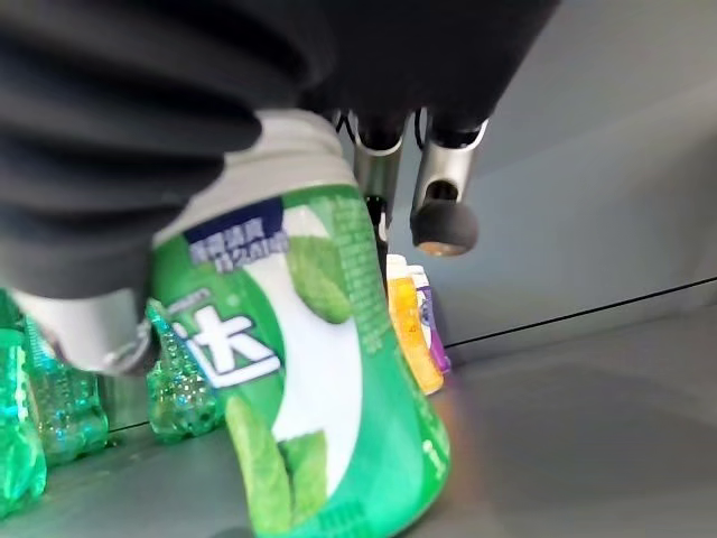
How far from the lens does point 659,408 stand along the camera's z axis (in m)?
0.099

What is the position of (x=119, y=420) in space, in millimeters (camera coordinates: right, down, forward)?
(-238, 144, 379)

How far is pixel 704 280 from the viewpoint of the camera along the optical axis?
255 mm

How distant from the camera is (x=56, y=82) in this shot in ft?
0.134

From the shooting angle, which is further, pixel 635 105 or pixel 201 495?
pixel 635 105

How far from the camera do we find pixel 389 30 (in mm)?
55

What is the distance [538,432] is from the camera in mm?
107

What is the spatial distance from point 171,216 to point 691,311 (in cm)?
32.9

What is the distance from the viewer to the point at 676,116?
25.8 centimetres

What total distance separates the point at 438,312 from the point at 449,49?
0.266 metres

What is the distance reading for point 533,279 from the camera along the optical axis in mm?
289

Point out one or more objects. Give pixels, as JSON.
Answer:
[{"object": "green jar", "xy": [308, 371]}]

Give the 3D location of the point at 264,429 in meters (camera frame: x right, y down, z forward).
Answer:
(-0.015, 0.028, 0.068)

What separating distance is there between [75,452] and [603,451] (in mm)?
424

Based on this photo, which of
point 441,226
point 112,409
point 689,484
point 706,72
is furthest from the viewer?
point 112,409

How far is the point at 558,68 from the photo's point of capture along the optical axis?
0.283 metres

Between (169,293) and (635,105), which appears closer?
(169,293)

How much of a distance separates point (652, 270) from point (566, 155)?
10.9 cm
